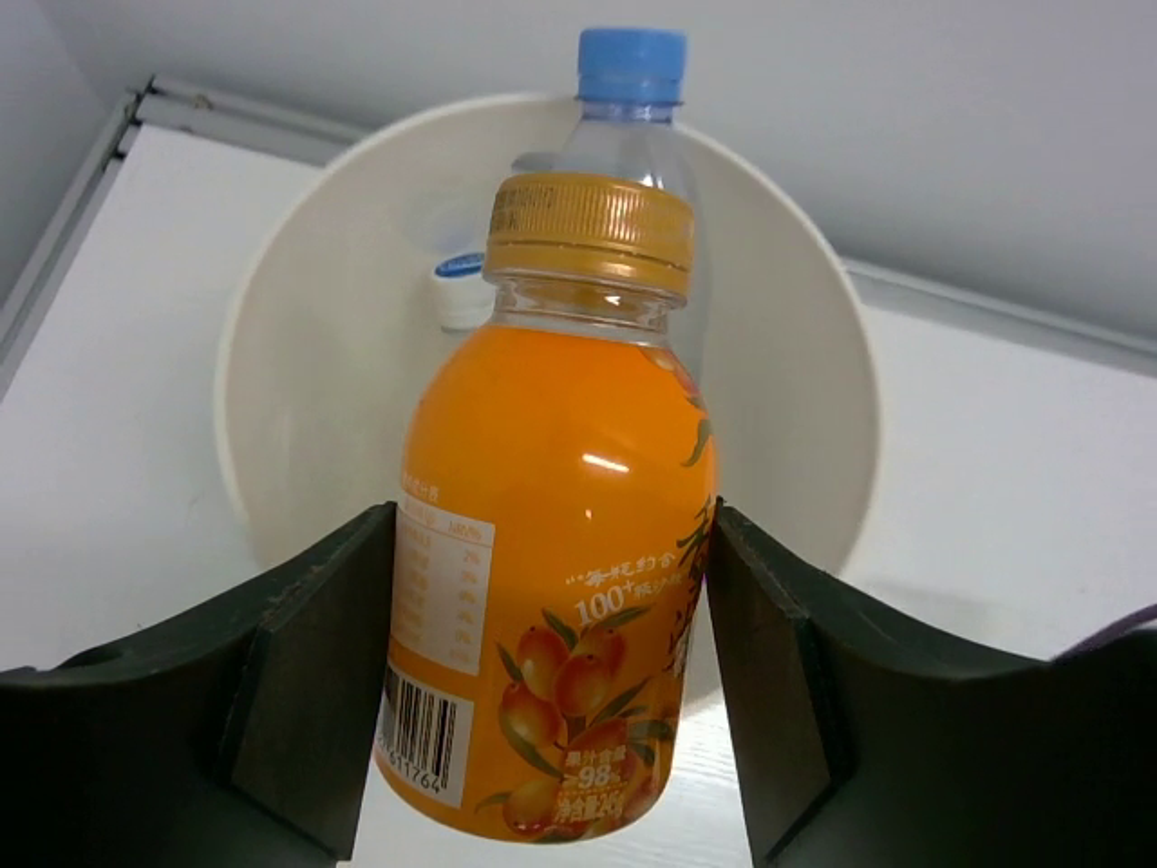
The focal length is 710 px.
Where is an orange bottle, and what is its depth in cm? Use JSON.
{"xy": [561, 398], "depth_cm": 12.1}
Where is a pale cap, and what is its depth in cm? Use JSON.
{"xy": [460, 290], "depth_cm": 28.0}
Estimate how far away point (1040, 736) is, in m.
0.047
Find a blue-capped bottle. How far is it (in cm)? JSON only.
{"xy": [631, 62], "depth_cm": 18.8}
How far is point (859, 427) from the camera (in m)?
0.213
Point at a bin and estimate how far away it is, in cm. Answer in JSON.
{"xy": [299, 360], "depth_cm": 22.0}
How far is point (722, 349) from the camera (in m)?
0.272
